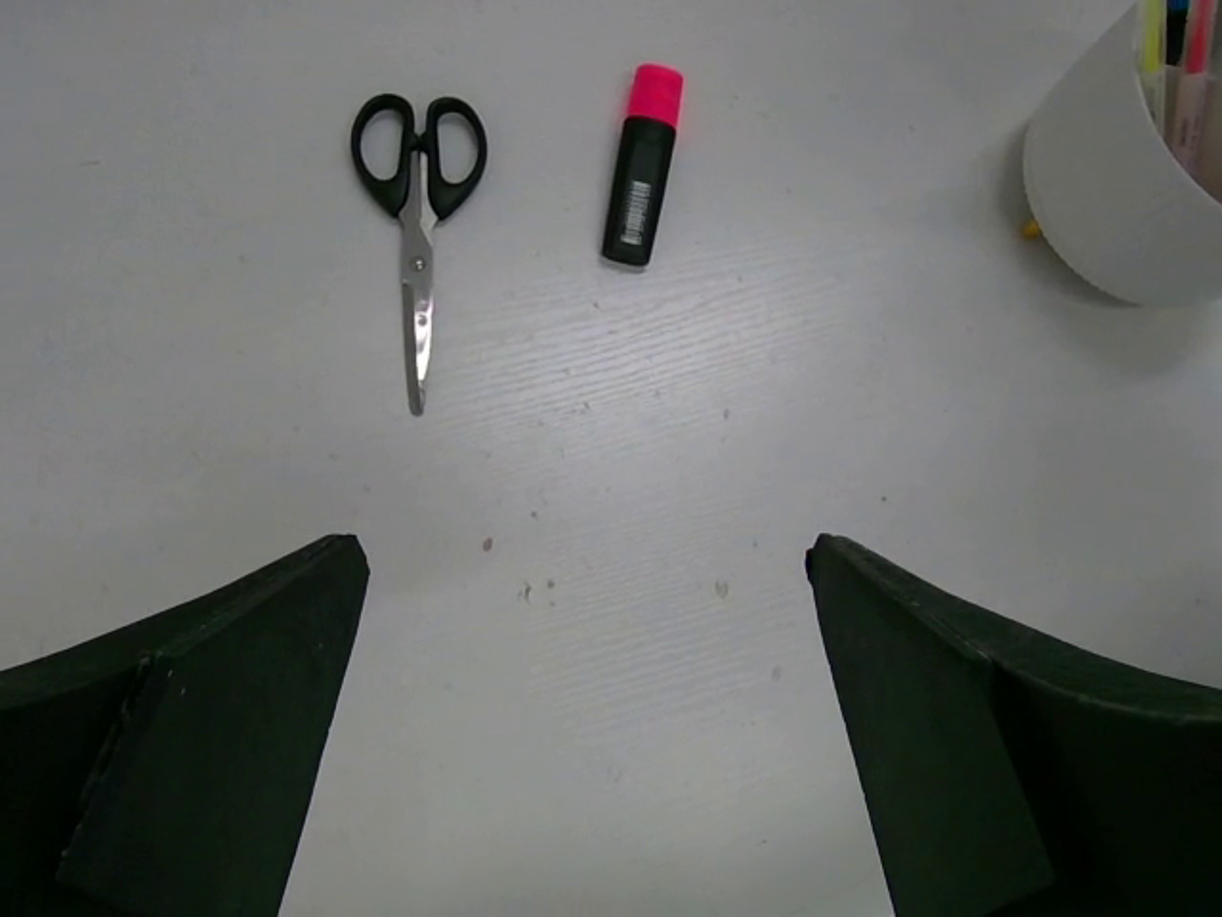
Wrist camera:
To slide the pink-capped marker at column 652, row 125 horizontally in the image until it touches the scissors at column 417, row 180, which way does the pink-capped marker at column 652, row 125 move, right or left?
Answer: left
Which side of the pink-capped marker at column 652, row 125, right or left in the image, would need padding to protect it from a sideways knock against the scissors at column 417, row 180?
Answer: left
